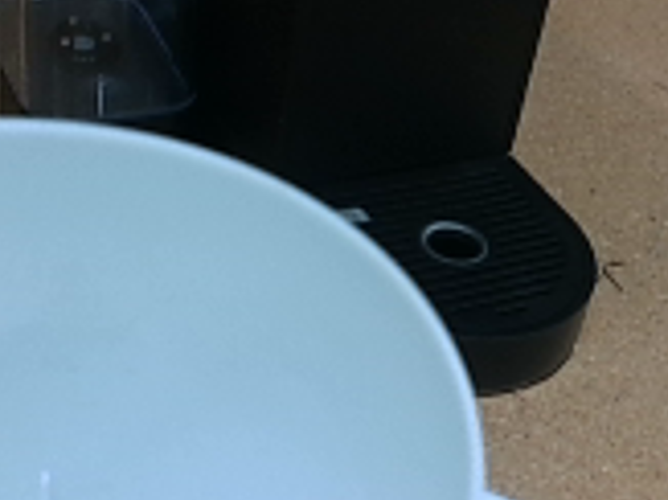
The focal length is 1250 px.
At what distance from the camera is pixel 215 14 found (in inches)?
21.01

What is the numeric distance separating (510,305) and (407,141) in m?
0.091

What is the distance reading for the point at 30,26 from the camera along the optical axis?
1.659 feet

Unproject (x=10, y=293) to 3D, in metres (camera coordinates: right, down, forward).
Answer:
(-0.034, 0.004, 0.133)

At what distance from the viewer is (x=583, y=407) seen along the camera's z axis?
1.577 ft

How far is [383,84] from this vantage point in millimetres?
501

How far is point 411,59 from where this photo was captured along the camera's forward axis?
0.499 m

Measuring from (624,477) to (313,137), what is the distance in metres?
0.178

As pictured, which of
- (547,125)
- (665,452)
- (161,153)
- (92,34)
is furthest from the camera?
(547,125)

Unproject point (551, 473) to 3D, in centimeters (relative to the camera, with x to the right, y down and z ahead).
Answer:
(7.8, 8.0, 45.1)

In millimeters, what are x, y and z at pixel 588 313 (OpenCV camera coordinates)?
(107, 27, 526)

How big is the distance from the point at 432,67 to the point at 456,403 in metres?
0.413

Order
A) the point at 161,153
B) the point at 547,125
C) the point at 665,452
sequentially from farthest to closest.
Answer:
the point at 547,125 → the point at 665,452 → the point at 161,153

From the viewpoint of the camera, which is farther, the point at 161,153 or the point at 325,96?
the point at 325,96

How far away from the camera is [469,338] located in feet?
1.508

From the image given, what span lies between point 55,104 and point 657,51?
0.373 meters

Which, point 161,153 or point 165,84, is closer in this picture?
point 161,153

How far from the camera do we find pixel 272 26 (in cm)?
48.5

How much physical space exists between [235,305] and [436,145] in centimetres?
41.3

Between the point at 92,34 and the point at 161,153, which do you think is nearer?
the point at 161,153

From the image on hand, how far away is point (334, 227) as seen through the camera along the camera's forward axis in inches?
4.58

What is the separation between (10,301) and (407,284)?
46 mm

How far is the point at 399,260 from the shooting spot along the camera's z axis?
49.0 cm
